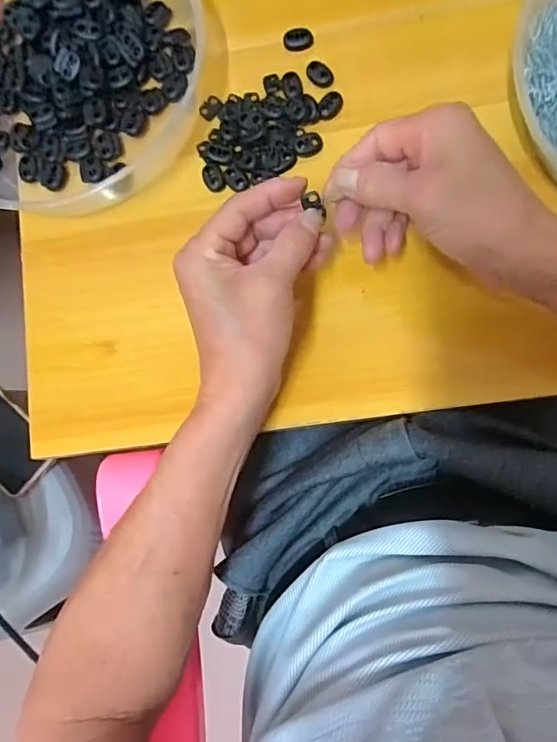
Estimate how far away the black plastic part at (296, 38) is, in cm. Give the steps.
Edge pixels: (282, 39), (313, 39)
Real size ≈ 2.3 cm
Size in pixels = 313 − 282 = 31 px
Focal length ≈ 510 px
Depth = focal length × real size ÷ size in pixels = 510 × 2.3 ÷ 31 = 37.8 cm
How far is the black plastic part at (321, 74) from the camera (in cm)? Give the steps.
Edge pixels: (306, 74), (333, 74)
Real size ≈ 2.0 cm
Size in pixels = 333 − 306 = 27 px
Depth = focal length × real size ÷ size in pixels = 510 × 2.0 ÷ 27 = 37.8 cm
